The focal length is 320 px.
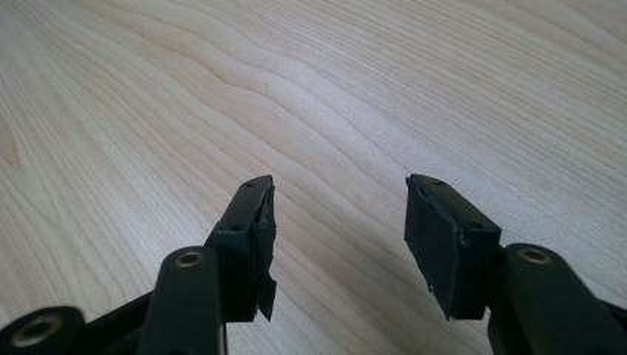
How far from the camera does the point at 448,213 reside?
0.074 metres

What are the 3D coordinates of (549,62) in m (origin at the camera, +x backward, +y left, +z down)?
(-0.141, -0.105, -0.051)

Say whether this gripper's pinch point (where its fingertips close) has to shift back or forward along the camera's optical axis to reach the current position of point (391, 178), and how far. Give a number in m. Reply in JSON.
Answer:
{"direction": "forward", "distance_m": 0.022}

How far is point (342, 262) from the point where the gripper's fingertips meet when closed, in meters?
0.028

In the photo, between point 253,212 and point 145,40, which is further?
point 145,40

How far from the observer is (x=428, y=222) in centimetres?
8.3

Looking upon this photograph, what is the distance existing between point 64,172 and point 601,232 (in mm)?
237

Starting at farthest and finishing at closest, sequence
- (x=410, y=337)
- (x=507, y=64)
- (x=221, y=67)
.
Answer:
(x=221, y=67) > (x=507, y=64) > (x=410, y=337)

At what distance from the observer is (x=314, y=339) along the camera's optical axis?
11.7 cm

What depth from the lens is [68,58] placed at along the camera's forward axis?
19.4cm

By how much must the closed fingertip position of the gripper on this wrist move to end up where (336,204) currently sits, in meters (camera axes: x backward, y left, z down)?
(-0.022, -0.001, 0.003)

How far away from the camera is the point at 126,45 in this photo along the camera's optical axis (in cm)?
19.0

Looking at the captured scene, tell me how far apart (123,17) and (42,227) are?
0.133 meters

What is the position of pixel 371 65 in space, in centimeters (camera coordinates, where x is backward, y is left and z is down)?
(-15.6, -2.9, -5.5)

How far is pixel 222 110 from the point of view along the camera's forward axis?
6.33 inches

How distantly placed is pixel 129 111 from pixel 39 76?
7.6 cm

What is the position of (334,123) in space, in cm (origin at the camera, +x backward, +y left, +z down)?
(-14.8, -1.0, -2.5)

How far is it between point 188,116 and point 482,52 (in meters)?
0.146

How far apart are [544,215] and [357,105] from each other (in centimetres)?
8.7

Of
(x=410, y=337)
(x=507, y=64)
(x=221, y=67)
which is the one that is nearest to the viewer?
(x=410, y=337)

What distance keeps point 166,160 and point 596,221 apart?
181 millimetres

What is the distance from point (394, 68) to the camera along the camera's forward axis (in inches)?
6.03

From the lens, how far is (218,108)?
16.2cm

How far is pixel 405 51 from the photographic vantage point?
0.156 meters

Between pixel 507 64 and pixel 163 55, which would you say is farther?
pixel 163 55

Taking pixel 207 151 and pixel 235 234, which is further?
pixel 207 151

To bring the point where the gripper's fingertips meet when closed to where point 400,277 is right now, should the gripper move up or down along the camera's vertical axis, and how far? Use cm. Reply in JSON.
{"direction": "down", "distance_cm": 2.9}
